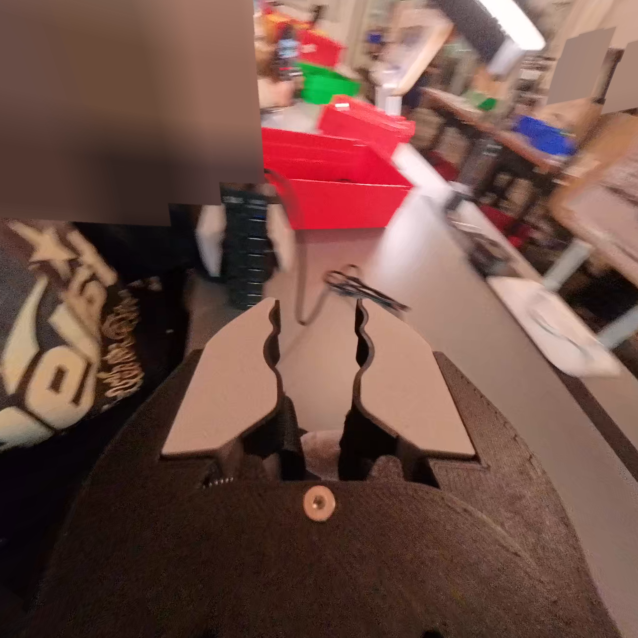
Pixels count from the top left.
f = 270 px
Need to know if the surface at (x=252, y=382) is further from the camera than the surface at (x=441, y=549). Format: JSON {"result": true}
The surface at (x=382, y=397) is less than 11 cm from camera, true? Format: JSON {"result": true}
The surface at (x=358, y=409) — depth? Measure in centimetres. Format: JSON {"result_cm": 7.3}
What's farther from the viewpoint: the surface at (x=348, y=1) or the surface at (x=380, y=117)? Format: JSON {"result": "surface at (x=348, y=1)"}
what is distance of the surface at (x=237, y=448) to the camera
Measure in centimetres. Format: JSON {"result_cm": 6.4}
What is the distance between the surface at (x=441, y=549) and the surface at (x=382, y=397), measured point to point? Measure in centimetres. Format: JSON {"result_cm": 3.6}
